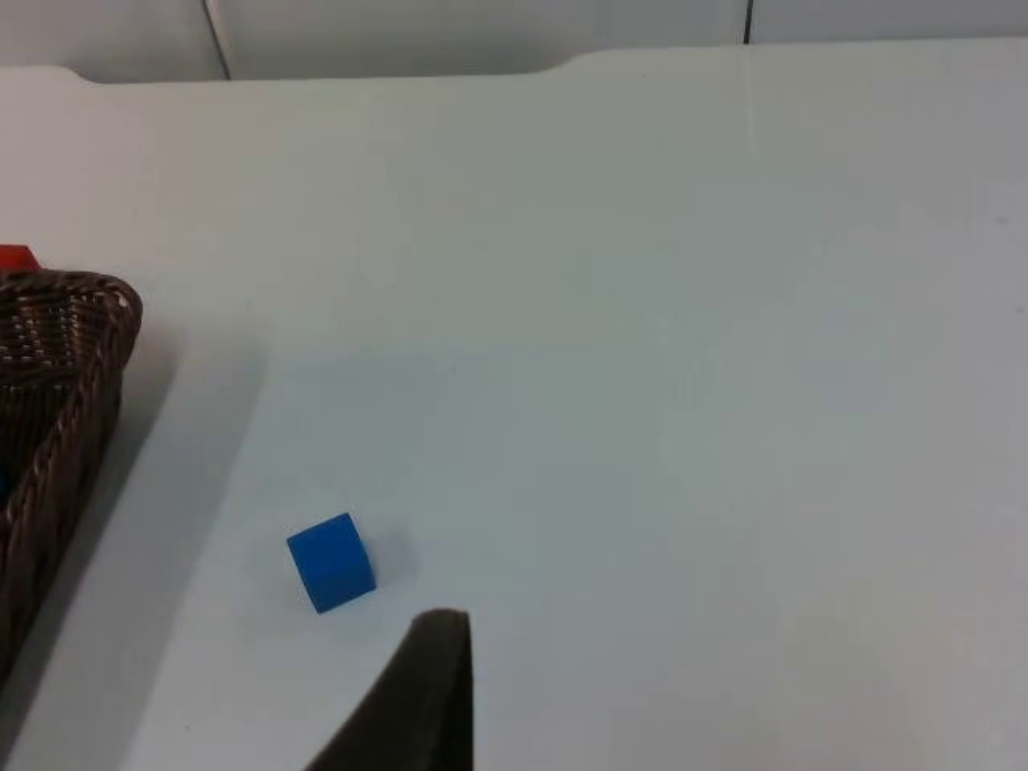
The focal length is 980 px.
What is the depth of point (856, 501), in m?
0.456
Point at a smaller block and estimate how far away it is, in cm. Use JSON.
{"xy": [333, 562], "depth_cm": 42.5}
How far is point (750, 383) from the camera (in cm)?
50.9
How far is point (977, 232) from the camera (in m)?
0.570
